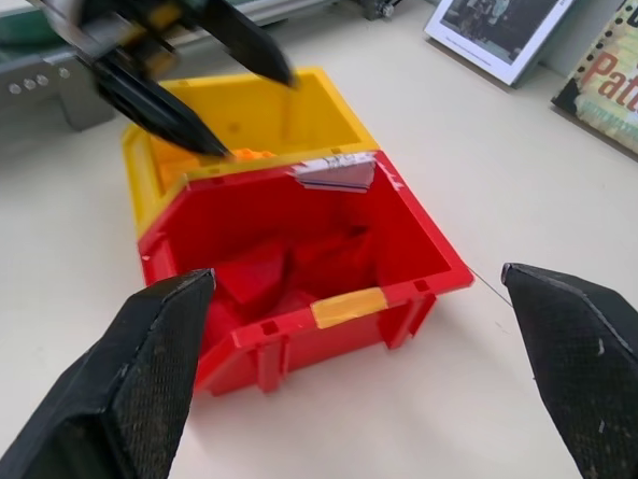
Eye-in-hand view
[request] From this vantage point, how far off is point <321, 269>?
[reply] Around 30.5 centimeters.
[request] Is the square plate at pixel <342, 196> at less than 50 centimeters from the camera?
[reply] Not in the image.
[request] Say which is more distant from the camera: point <527, 251> or the red bricks at pixel <292, 268>.
[reply] Point <527, 251>.
[request] How far from the camera would you say point <156, 307> is?
[reply] Around 7.3 centimeters.
